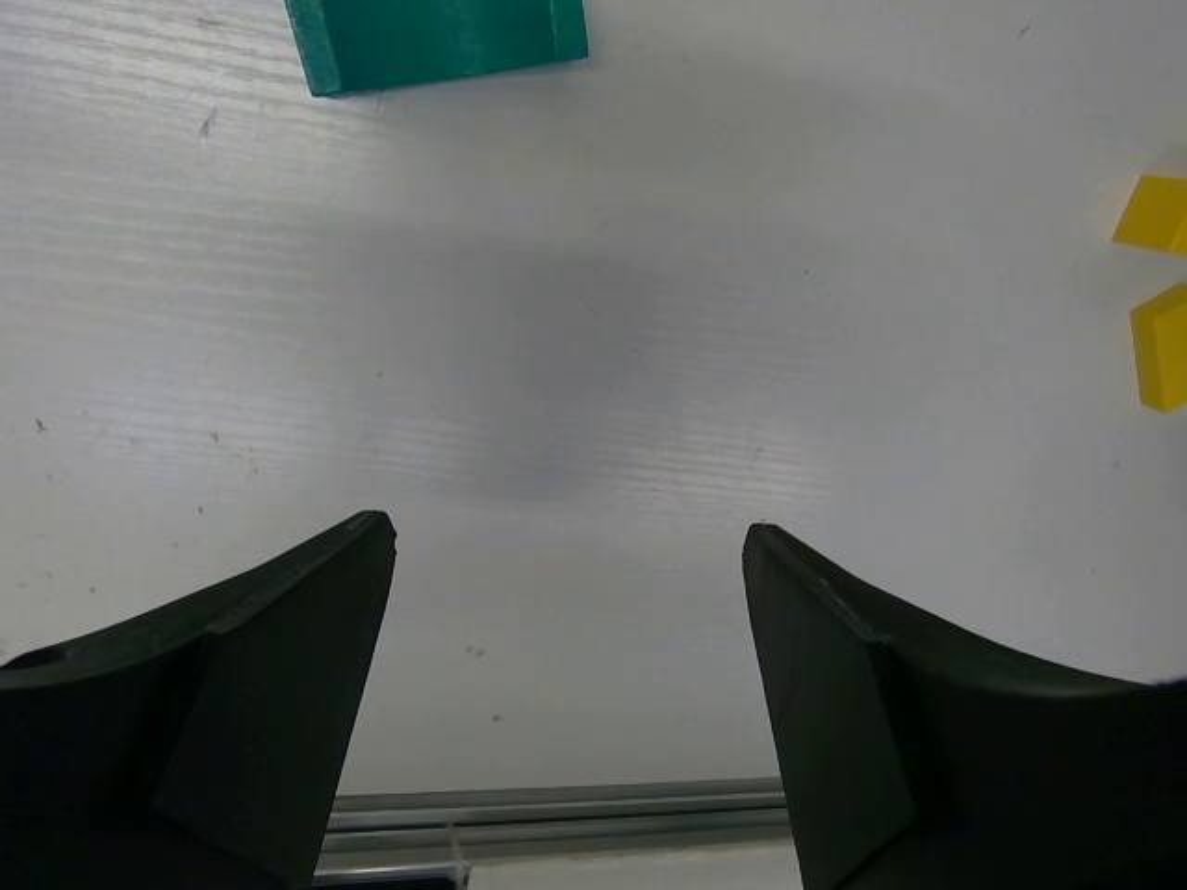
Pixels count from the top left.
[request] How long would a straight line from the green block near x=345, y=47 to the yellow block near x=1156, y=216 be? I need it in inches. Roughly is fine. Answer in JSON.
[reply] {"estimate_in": 11}
